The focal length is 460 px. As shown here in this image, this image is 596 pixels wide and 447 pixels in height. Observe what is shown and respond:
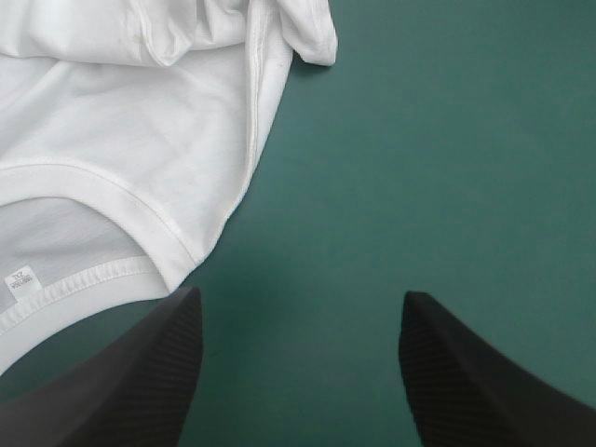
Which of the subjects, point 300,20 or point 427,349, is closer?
point 427,349

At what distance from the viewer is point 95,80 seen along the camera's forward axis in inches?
11.06

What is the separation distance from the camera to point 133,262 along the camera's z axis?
10.90 inches

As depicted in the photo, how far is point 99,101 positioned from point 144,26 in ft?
0.188

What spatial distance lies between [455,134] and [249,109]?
0.482ft

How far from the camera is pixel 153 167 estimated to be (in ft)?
0.928

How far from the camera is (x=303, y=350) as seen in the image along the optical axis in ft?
0.953

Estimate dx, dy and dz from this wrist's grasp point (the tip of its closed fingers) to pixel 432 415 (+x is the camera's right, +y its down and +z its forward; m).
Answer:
(0.027, 0.013, -0.024)

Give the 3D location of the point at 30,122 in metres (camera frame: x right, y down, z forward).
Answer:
(-0.154, -0.046, 0.268)

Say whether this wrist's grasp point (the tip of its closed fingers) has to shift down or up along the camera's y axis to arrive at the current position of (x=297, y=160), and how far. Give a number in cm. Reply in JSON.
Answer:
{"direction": "up", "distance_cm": 5.9}

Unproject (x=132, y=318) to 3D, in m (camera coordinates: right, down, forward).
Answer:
(-0.098, 0.069, 0.276)

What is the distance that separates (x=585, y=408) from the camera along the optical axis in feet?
0.233

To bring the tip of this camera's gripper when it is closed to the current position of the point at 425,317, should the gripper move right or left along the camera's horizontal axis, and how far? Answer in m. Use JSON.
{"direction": "right", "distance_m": 0.027}

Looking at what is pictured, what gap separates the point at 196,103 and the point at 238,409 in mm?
190

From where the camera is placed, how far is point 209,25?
0.902ft

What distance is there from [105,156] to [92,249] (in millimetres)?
56

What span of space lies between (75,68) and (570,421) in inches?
11.56

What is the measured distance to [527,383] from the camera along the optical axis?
7.8cm

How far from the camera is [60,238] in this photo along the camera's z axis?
0.272 metres

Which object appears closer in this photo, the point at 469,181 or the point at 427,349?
the point at 427,349

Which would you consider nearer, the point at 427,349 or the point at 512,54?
the point at 427,349

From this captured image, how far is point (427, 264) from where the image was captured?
30.9 centimetres

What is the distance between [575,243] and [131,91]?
12.43 inches

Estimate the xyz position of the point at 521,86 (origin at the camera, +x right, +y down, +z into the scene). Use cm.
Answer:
(16.1, -8.3, 33.3)

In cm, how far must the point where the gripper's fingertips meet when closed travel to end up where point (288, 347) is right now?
17.7
